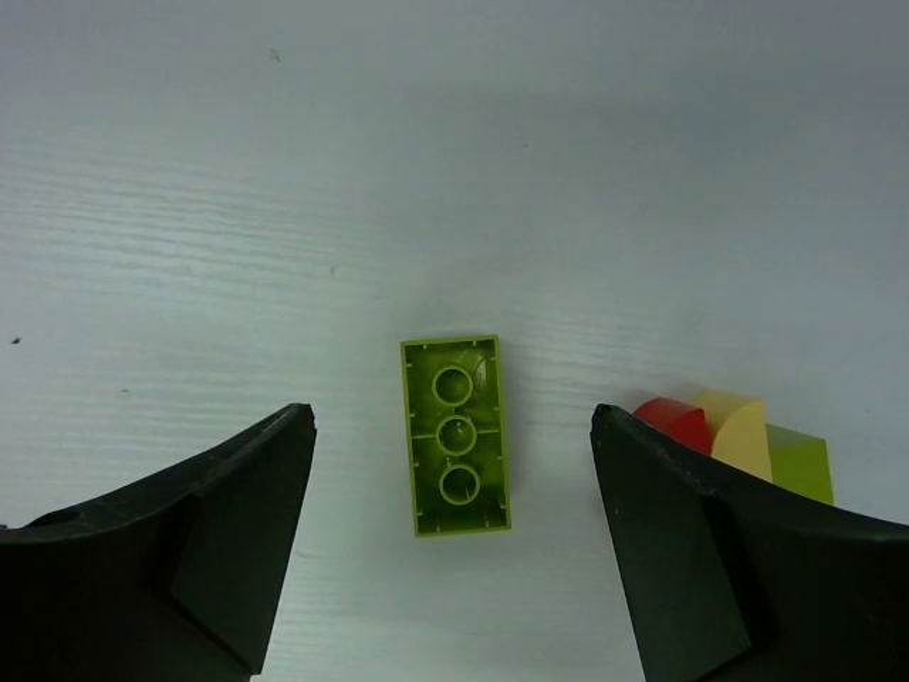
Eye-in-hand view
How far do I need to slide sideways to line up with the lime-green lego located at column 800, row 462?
right by 11.2 centimeters
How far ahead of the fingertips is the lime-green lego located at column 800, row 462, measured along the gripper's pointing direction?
0.5 centimeters
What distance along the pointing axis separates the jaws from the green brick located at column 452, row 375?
3.0 centimeters
